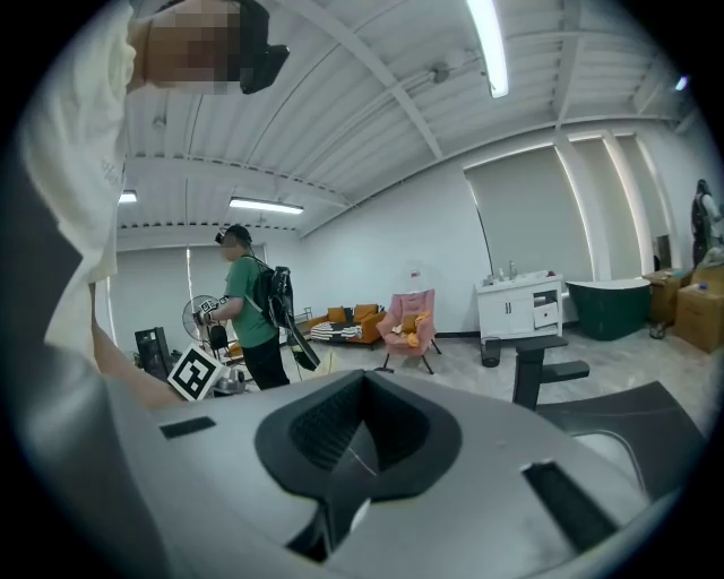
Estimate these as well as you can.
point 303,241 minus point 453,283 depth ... 2.16 metres
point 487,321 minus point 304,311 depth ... -2.71 metres
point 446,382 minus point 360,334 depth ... -1.29 metres
